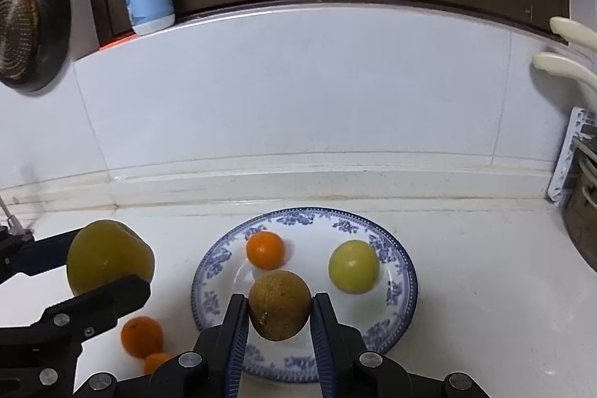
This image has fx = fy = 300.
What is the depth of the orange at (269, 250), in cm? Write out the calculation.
Physical span ≈ 3.9 cm
Edges: (246, 250), (285, 250)
Span in pixels = 285 - 246 = 39 px
Distance = focal length * physical span / span in pixels = 300 * 3.9 / 39 = 30.0 cm
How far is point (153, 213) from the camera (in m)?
0.420
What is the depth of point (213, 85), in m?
0.333
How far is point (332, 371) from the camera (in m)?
0.072
